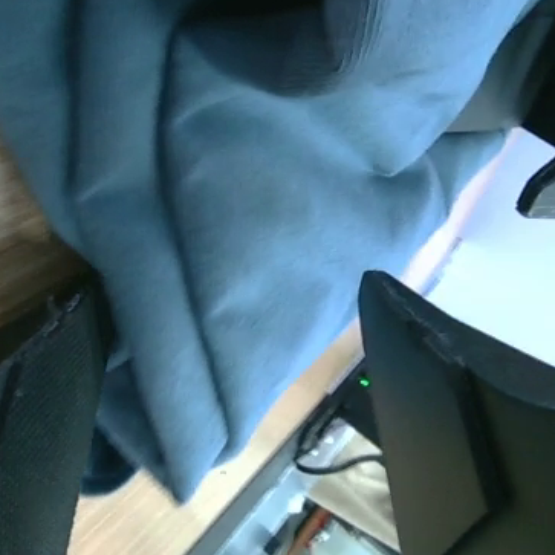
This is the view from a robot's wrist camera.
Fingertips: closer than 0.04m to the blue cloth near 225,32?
No

